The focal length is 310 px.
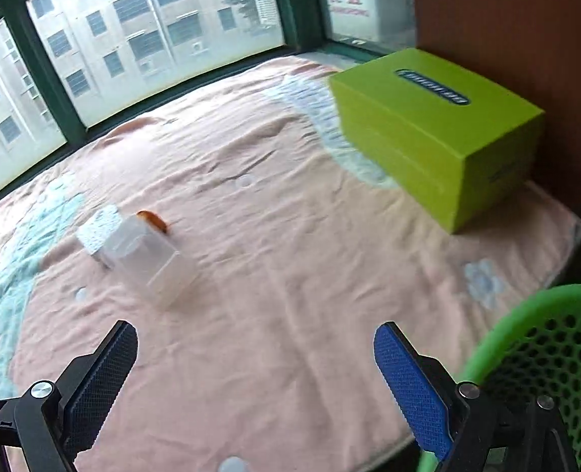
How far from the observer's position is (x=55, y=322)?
0.263 metres

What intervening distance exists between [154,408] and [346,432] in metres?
0.143

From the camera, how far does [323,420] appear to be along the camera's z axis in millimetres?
177

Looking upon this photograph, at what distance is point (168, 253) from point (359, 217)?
17.8cm

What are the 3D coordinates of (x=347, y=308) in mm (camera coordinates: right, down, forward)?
(44, 55, 231)

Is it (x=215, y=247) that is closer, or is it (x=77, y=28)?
(x=215, y=247)

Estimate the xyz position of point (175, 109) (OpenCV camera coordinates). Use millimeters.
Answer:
(-234, -265, 577)

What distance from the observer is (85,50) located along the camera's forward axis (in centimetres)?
48.3

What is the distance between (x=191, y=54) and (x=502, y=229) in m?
0.720

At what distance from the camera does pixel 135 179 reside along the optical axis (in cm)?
41.8

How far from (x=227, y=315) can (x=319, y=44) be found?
75.0 cm

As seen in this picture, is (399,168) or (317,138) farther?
(317,138)

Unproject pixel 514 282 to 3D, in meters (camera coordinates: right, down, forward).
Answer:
(0.192, 0.038, 0.212)

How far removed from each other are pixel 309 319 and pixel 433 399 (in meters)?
0.165

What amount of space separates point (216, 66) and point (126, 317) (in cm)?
65.7

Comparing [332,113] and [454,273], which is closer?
[454,273]

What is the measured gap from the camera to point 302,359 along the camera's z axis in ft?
0.688

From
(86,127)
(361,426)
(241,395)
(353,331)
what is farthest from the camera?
(86,127)

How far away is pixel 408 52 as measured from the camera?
329 mm

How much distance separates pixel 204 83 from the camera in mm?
658

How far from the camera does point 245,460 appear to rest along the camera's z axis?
0.539 feet

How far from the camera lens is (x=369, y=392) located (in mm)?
184

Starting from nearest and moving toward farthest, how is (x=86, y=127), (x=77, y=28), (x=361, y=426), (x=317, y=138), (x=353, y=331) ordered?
1. (x=361, y=426)
2. (x=353, y=331)
3. (x=317, y=138)
4. (x=77, y=28)
5. (x=86, y=127)
